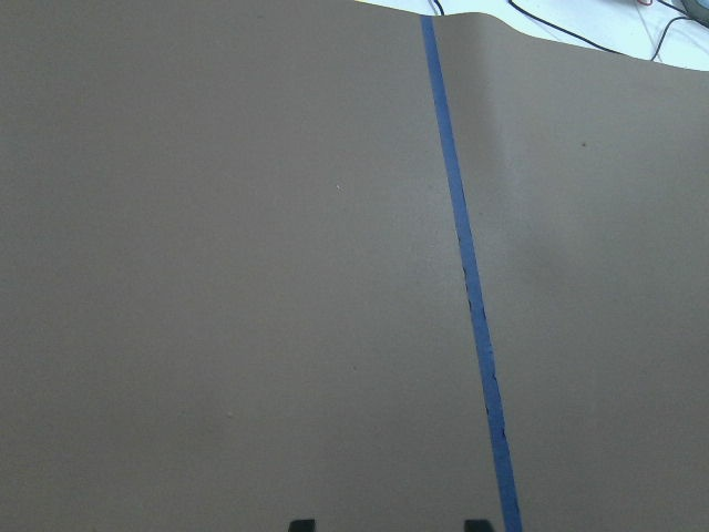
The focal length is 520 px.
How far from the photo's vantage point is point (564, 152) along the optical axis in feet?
1.296

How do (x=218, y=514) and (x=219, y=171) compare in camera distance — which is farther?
(x=219, y=171)

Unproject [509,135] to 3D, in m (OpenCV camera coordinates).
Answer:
(0.115, -0.100, 0.387)

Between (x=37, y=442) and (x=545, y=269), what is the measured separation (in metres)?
0.298

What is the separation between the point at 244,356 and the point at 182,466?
2.27 inches

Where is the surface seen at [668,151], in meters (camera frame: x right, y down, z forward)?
(0.263, -0.099, 0.431)

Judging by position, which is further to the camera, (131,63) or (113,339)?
(131,63)

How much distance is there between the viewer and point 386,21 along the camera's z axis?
0.407 m

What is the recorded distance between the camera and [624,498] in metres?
0.283

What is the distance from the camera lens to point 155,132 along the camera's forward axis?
1.006 feet

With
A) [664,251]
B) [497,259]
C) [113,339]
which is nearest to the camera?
[113,339]

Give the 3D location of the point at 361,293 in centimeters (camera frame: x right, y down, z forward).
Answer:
(0.4, 1.4, 29.6)

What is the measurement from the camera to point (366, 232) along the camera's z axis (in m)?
0.315

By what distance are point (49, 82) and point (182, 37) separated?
0.293 feet

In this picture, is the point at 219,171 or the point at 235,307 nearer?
the point at 235,307

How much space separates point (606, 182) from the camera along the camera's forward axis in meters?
0.393

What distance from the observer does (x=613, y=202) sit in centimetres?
38.6

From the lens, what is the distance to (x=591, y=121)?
16.57 inches

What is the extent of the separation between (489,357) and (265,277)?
0.448ft

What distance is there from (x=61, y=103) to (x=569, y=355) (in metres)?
0.337

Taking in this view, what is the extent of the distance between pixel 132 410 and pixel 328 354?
0.098 m

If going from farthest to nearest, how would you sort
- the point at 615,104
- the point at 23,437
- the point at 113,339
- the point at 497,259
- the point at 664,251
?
the point at 615,104 → the point at 664,251 → the point at 497,259 → the point at 113,339 → the point at 23,437

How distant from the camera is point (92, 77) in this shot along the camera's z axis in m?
0.312
